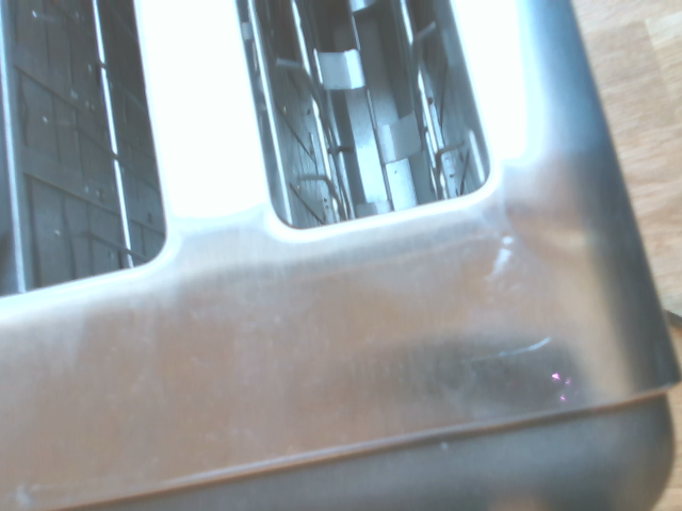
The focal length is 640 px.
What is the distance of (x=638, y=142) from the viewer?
313mm

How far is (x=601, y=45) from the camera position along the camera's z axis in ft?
1.06

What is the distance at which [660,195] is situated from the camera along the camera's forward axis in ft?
1.01

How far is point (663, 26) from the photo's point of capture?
1.056ft

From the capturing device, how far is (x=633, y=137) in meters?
0.31

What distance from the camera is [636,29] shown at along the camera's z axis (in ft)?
1.06
